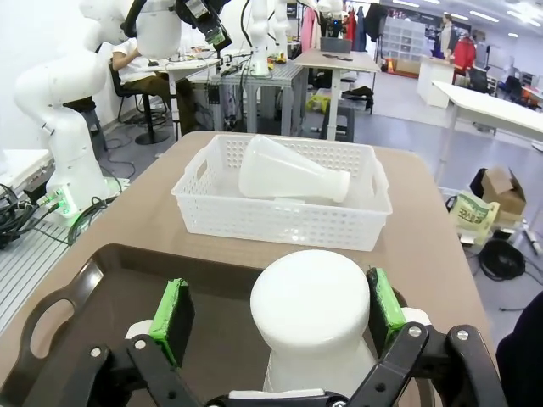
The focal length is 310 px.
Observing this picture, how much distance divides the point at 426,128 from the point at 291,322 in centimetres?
396.0

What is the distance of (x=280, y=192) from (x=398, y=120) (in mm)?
3653

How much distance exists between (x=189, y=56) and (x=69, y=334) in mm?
2343

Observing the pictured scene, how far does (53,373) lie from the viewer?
23.5 cm

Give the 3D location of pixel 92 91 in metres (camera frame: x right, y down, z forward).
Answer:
(-0.402, -0.268, 0.575)

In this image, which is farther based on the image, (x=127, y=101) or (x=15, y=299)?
(x=127, y=101)

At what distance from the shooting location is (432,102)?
14.788 ft

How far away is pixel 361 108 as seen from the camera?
3619mm

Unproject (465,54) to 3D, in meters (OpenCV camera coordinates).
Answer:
(3.633, -2.947, 4.453)

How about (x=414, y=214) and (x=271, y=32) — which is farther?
(x=271, y=32)

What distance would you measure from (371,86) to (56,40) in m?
4.140

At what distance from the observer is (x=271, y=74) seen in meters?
2.050

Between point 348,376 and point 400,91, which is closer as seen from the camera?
point 348,376

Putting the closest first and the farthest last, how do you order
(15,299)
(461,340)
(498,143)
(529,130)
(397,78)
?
(461,340)
(15,299)
(529,130)
(498,143)
(397,78)

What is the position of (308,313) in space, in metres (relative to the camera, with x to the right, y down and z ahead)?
(0.014, 0.038, 0.111)

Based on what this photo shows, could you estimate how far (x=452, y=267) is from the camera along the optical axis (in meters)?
0.374

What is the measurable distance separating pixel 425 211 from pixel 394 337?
1.502 feet

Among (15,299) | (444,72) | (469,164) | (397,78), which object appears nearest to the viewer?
(15,299)

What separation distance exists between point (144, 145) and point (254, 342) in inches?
115.40

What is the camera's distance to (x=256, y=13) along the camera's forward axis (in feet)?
5.555

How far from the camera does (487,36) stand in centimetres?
449.2

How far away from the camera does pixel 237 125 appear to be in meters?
2.565

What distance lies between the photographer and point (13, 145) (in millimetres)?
1923
